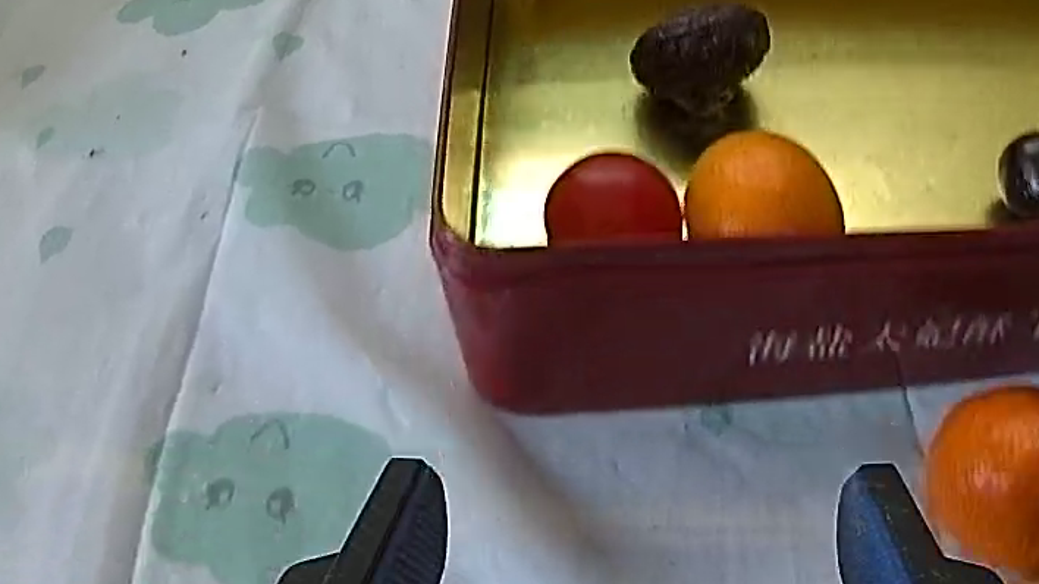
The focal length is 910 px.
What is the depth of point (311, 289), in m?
0.212
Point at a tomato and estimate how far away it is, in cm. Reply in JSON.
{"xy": [612, 200], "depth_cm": 19.8}
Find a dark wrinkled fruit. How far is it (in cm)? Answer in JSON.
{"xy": [700, 53], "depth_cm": 23.4}
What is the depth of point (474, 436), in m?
0.186
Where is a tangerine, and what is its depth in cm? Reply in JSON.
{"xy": [1033, 479], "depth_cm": 14.3}
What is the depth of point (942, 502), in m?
0.154
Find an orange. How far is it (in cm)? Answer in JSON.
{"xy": [762, 185], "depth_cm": 19.2}
